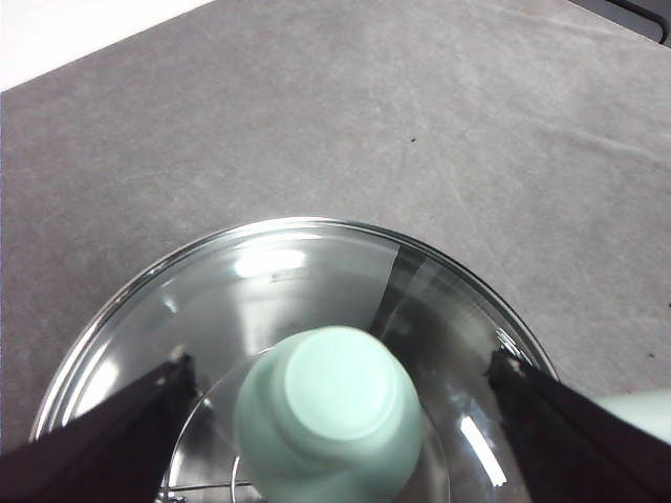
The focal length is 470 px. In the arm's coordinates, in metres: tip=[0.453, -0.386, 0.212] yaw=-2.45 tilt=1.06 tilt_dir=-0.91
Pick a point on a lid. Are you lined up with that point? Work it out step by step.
Lid: at (245, 287)
Going straight down, the gripper lands at: (347, 366)
Gap right in the picture ≈ -0.035 m
Gap up in the picture ≈ 0.046 m
Picture right, in the arm's axes = (cos(yaw), sin(yaw)) = (cos(-2.45), sin(-2.45)) = (-0.770, -0.638)
Picture up, in the arm's axes = (-sin(yaw), cos(yaw)) = (0.638, -0.770)
Move = gap right × picture right + gap up × picture up = -0.035 × (-0.770, -0.638) + 0.046 × (0.638, -0.770) = (0.056, -0.013) m
Target = tip + move = (0.453, -0.386) + (0.056, -0.013) = (0.509, -0.399) m
Length of the move = √(0.056² + (-0.013)²) = 0.057 m
Lined up (within 0.02 m)? 0.057 ≥ 0.02, so no
